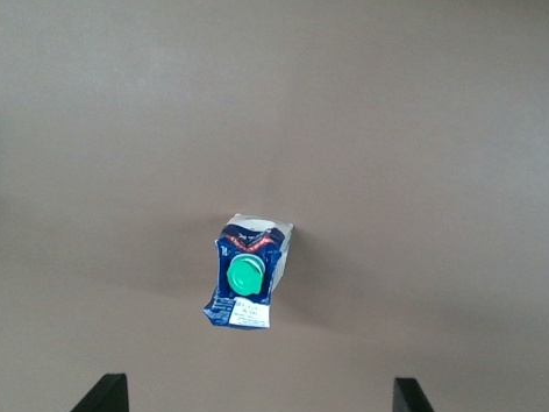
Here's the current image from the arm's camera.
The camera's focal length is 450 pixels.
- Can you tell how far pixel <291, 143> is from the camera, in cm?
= 56.5
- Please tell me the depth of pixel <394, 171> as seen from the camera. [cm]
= 55.9
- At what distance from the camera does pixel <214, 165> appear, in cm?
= 57.6
